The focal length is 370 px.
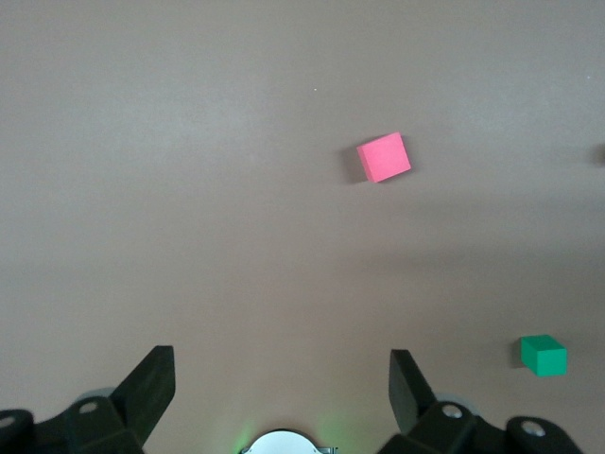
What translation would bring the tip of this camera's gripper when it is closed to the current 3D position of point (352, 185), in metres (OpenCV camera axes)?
(0.089, -0.138, 0.453)

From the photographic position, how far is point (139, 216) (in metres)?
0.63

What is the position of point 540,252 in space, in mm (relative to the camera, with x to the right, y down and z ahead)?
(411, 37, 636)

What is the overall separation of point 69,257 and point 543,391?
0.91 m

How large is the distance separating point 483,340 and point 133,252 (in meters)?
0.65

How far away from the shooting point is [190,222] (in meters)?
0.64

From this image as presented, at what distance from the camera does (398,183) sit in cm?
61.6

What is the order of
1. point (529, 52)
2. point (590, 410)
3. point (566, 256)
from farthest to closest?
point (590, 410) > point (566, 256) > point (529, 52)

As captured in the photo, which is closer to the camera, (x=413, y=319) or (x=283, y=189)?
(x=283, y=189)

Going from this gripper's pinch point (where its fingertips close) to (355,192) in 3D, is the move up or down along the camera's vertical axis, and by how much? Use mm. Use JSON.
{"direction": "up", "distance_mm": 127}

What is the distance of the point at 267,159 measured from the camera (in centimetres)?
61.1

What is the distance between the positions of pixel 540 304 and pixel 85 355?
33.38 inches

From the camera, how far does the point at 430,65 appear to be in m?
0.58

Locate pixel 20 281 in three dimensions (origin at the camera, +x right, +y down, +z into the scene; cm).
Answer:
(-52.0, 9.2, 66.2)

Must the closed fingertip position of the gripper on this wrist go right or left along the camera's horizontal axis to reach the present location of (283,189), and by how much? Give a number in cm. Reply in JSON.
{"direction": "left", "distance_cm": 2.7}

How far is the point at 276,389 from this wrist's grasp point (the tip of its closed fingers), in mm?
586

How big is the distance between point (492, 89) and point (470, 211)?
0.652 ft

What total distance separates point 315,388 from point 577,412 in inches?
19.85

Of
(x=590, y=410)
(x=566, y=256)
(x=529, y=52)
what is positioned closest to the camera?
(x=529, y=52)

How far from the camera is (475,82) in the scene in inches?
22.90

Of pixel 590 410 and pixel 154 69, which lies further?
pixel 590 410

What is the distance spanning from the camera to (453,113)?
0.59m

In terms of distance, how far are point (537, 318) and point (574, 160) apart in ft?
0.93

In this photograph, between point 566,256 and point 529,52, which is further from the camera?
point 566,256

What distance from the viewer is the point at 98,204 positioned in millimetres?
631

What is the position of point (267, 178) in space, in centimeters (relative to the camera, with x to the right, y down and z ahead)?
(-6.5, -8.9, 61.8)

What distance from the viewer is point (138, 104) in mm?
597
